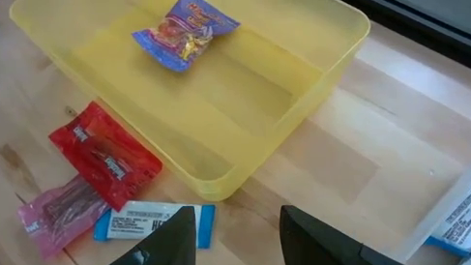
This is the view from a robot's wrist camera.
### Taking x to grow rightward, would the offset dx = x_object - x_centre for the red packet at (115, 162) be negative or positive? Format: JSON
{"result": "negative"}

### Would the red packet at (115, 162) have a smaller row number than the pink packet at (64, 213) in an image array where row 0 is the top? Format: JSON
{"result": "yes"}

